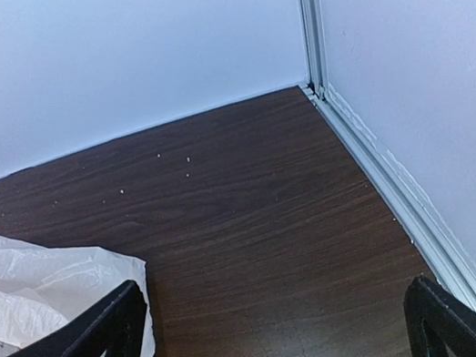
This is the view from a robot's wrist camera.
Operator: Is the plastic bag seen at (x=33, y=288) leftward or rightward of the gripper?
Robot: Left, judging by the image.
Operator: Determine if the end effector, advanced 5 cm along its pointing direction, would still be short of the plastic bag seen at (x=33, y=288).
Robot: yes
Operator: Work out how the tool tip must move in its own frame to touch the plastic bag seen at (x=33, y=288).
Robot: It's 23.6 cm to the left, 13.6 cm down and 7.4 cm forward in the gripper's frame.
